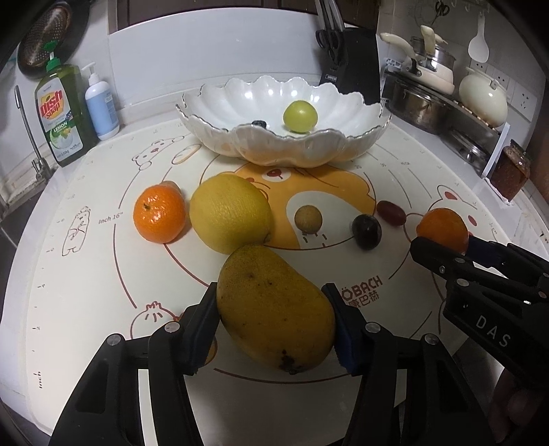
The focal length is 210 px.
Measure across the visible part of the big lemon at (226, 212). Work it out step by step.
Actual span ≈ 5.2 cm
Opposite edges: (192, 224), (266, 200)
Span in pixels = √((266 - 192)² + (224 - 200)²) = 78 px
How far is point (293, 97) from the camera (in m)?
0.330
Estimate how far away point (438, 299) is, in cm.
13.5
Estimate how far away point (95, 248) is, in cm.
15.5
